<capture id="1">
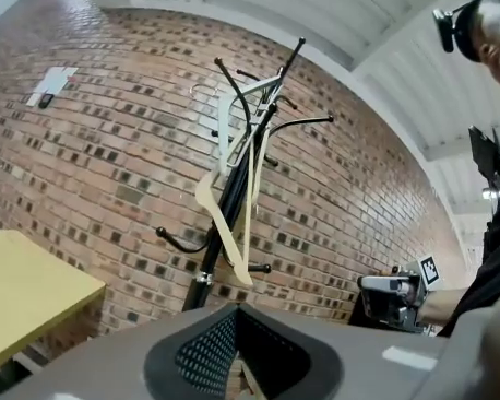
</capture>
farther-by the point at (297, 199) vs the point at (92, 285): 393 millimetres
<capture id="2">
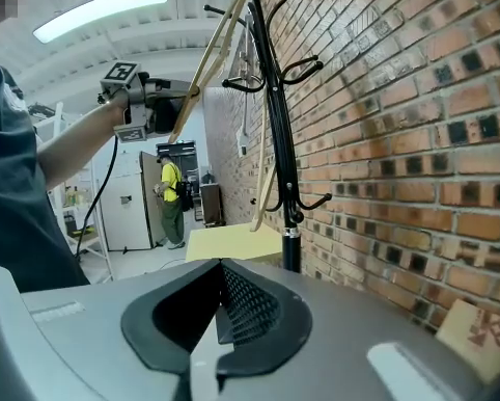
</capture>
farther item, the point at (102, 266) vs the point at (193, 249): the point at (102, 266)
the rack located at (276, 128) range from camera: 373 millimetres
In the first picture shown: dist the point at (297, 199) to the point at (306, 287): 441 millimetres
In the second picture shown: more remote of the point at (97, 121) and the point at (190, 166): the point at (190, 166)
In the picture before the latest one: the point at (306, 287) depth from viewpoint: 741 millimetres
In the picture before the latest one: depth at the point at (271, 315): 85 millimetres
